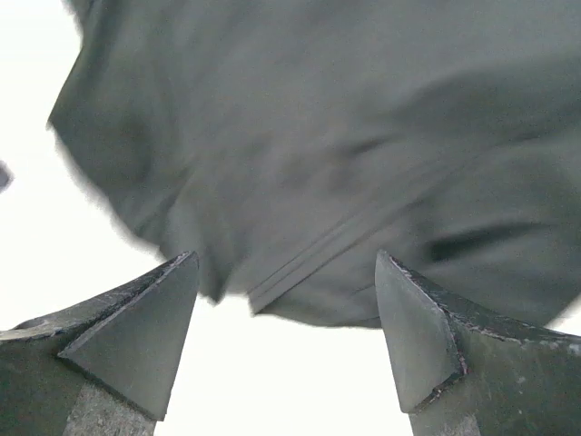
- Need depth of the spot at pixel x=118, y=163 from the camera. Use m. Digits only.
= 0.322
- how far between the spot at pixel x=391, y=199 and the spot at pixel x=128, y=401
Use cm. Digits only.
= 19.1
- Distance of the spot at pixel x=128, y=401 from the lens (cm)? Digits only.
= 8.9
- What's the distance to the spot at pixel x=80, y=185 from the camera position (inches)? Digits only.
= 13.5
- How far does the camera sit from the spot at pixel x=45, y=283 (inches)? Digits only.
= 14.8
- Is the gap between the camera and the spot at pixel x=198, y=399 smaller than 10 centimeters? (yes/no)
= No
